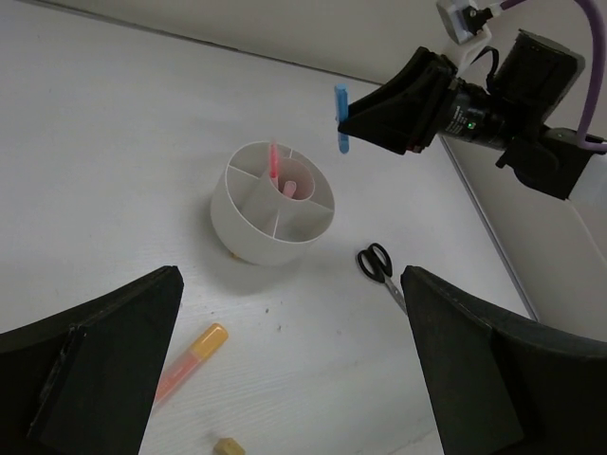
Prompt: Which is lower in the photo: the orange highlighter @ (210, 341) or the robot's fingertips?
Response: The orange highlighter @ (210, 341)

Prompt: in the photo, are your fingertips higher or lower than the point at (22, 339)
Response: Higher

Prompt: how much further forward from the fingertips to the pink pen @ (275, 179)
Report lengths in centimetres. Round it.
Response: 24 cm

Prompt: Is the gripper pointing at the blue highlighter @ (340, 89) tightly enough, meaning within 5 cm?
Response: No

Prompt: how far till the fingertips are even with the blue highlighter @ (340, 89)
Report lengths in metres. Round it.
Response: 0.29 m

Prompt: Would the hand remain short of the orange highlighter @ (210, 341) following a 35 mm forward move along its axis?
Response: Yes

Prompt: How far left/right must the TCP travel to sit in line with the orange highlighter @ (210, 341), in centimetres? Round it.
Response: Left by 10 cm

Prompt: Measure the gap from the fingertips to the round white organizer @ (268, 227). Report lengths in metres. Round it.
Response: 0.29 m

